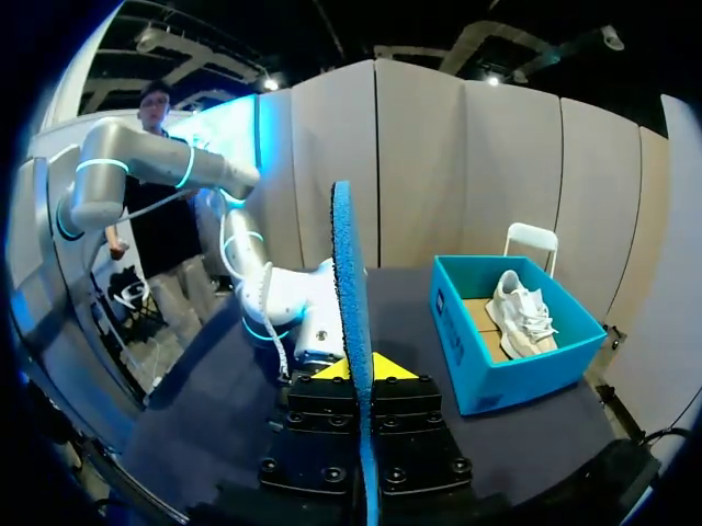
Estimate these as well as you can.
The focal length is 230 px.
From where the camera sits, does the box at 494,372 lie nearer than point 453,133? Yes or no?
yes

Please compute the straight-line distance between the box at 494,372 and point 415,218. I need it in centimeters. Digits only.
145.5

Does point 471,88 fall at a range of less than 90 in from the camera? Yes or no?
yes

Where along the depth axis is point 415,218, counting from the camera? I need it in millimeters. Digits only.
1608

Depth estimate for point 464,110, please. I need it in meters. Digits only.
1.320

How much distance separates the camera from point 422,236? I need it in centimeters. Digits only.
168.7

